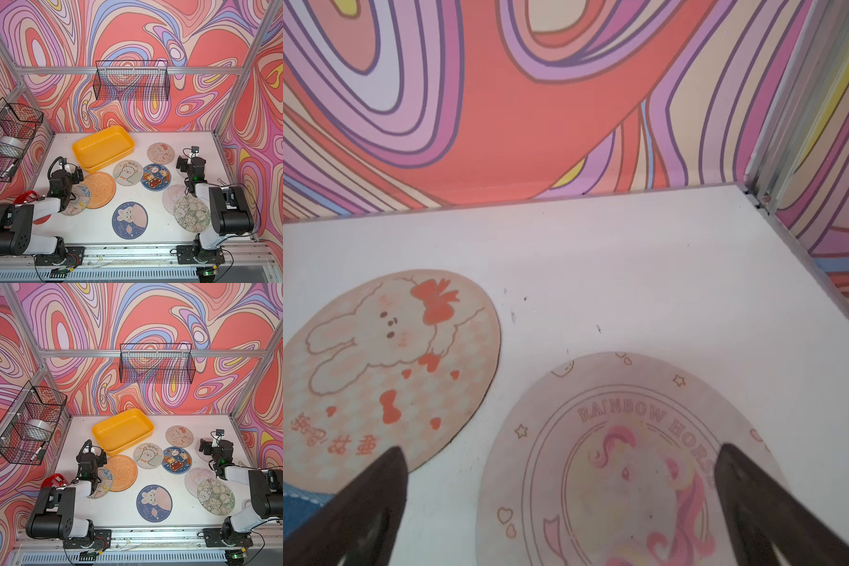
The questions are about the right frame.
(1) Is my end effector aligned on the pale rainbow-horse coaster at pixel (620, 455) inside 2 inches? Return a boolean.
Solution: false
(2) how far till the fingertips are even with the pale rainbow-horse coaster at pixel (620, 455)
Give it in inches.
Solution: 2.8 inches
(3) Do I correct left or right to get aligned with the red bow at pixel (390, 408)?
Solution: left
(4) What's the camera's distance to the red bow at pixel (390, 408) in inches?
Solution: 8.7 inches
